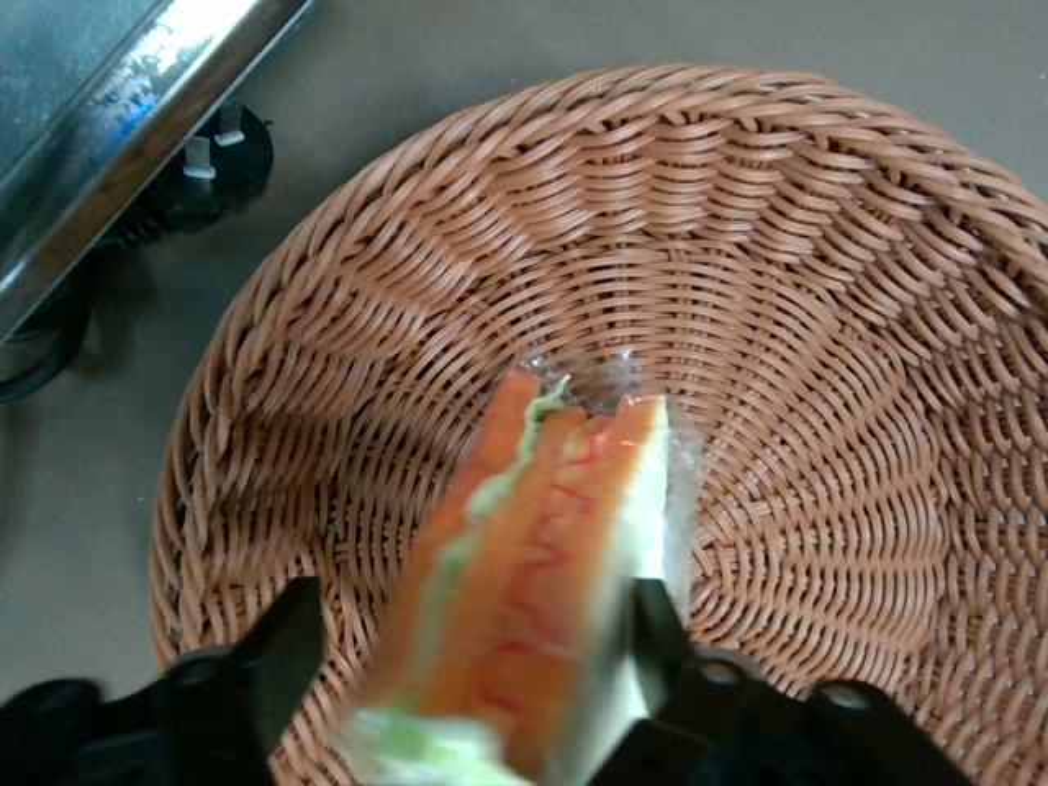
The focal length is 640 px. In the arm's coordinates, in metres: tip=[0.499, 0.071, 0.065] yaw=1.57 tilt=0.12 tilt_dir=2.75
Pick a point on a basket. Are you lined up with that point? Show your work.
Basket: pixel (803, 261)
Going straight down, the gripper lands at: (481, 605)
Gap right in the picture ≈ 0.106 m
Gap up in the picture ≈ 0.094 m
Picture right, in the arm's axes = (cos(yaw), sin(yaw)) = (cos(1.57), sin(1.57)) = (0.001, 1.000)
Picture up, in the arm's axes = (-sin(yaw), cos(yaw)) = (-1.000, 0.001)
Move = gap right × picture right + gap up × picture up = 0.106 × (0.001, 1.000) + 0.094 × (-1.000, 0.001) = (-0.094, 0.106) m
Target = tip + move = (0.499, 0.071) + (-0.094, 0.106) = (0.405, 0.177) m
Length of the move = √((-0.094)² + 0.106²) = 0.142 m
Lined up (within 0.02 m)? 0.142 ≥ 0.02, so no
